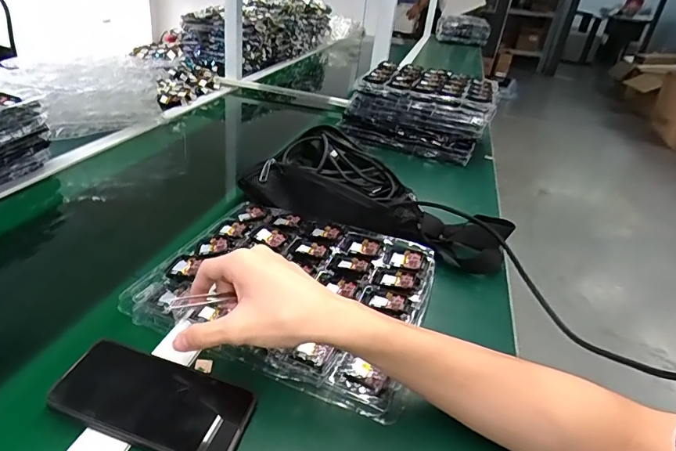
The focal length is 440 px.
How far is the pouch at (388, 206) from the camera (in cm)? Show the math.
Endpoints: (241, 178), (502, 263)
True span ≈ 40.0 cm
Span in the image = √((502 - 241)² + (263 - 178)²) = 274 px
Distance = focal length · true span / span in the image = 440 · 40.0 / 274 = 64.2 cm
